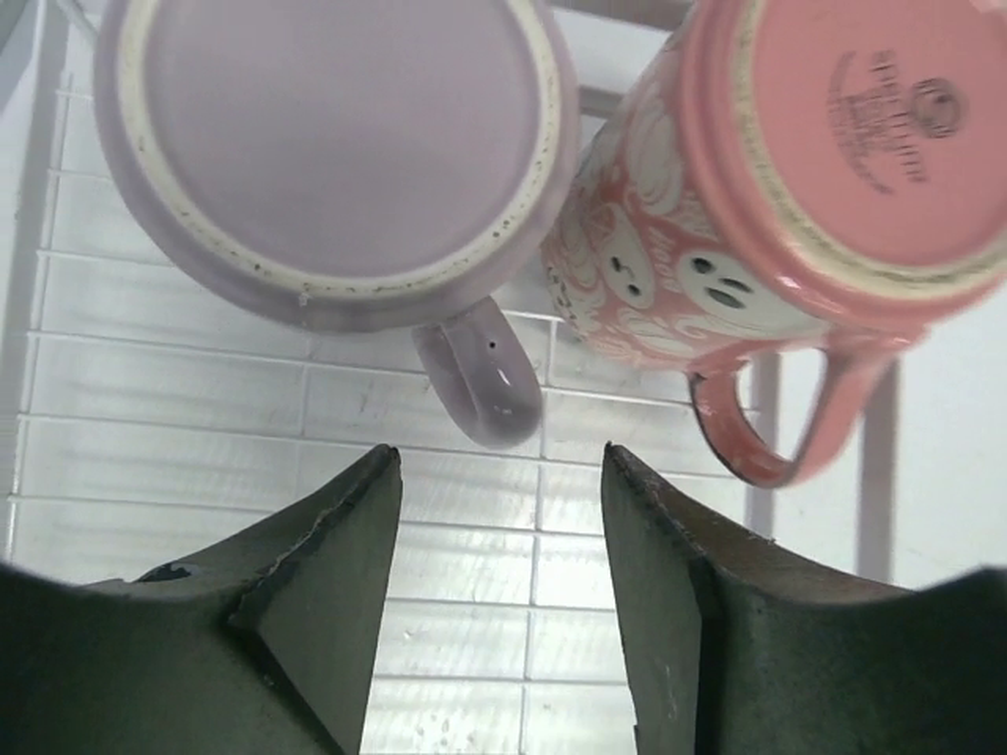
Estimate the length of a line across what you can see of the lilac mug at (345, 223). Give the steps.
Actual span ≈ 8.4 cm
Opposite edges: (140, 223), (551, 223)
Span in the image = 551 - 140 = 411 px
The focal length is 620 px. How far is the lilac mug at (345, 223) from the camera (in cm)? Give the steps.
Distance from the camera = focal length × actual span / span in the image = 620 × 8.4 / 411 = 12.7 cm
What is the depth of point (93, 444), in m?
0.233
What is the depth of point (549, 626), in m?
0.261
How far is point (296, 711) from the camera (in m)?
0.076
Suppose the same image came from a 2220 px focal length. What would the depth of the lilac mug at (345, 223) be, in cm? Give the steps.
Distance from the camera = focal length × actual span / span in the image = 2220 × 8.4 / 411 = 45.4 cm
